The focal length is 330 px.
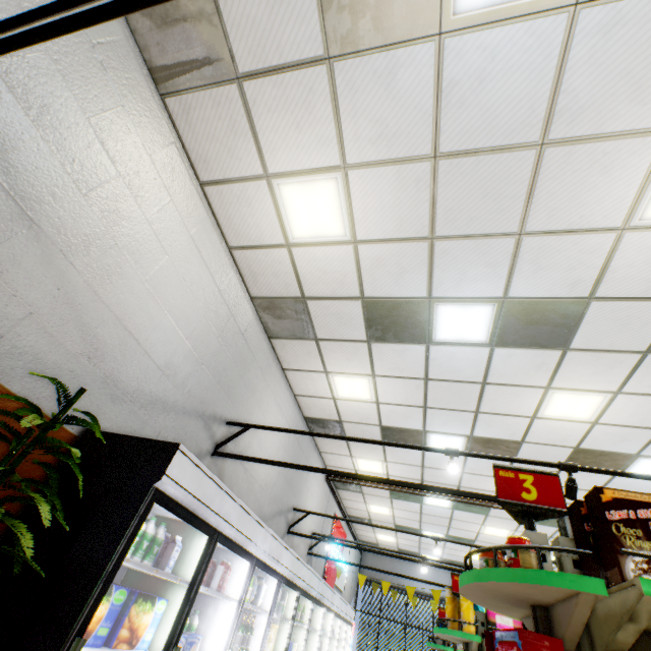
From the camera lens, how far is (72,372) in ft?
8.30

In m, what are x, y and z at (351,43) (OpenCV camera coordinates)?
(0.21, -2.31, 2.66)

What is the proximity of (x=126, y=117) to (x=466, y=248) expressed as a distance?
3613 millimetres

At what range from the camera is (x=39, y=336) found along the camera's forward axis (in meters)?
2.30

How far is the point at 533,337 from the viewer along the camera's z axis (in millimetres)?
4371

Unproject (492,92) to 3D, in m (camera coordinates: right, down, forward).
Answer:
(1.38, -1.92, 2.68)

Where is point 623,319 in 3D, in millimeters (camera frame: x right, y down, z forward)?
(3553, -67, 3887)

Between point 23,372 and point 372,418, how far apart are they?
577cm

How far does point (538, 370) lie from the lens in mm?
4789

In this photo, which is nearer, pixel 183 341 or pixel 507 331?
pixel 183 341

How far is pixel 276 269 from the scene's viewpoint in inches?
179

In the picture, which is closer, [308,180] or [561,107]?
[561,107]

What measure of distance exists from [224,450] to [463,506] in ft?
25.4

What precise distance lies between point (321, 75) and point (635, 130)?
263cm

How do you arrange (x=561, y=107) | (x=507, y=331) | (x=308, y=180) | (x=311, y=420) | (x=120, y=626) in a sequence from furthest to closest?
(x=311, y=420) → (x=507, y=331) → (x=308, y=180) → (x=561, y=107) → (x=120, y=626)

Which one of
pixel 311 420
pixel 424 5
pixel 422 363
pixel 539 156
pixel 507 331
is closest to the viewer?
pixel 424 5

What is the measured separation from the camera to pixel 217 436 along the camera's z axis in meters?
4.35

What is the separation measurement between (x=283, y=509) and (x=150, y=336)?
4.94 metres

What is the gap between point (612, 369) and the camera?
14.6ft

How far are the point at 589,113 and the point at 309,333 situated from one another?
4.06 m

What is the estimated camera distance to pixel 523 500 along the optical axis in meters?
1.81

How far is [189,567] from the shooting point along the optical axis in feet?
8.81
